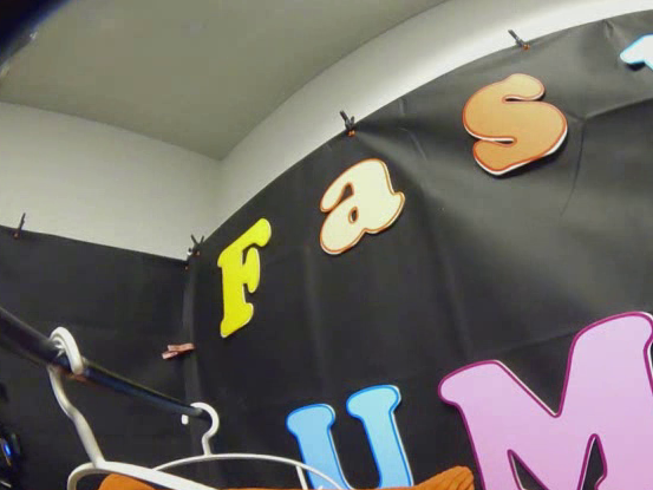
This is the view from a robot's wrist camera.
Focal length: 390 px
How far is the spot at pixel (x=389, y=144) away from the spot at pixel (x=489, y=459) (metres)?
roughly 0.764m

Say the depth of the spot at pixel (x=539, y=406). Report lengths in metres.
Its depth is about 0.394m.

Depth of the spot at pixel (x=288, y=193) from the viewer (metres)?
I'd estimate 1.058m.

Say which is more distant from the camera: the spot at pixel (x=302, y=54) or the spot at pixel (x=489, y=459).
The spot at pixel (x=302, y=54) is farther.

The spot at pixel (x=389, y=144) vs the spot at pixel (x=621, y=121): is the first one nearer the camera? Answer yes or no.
no

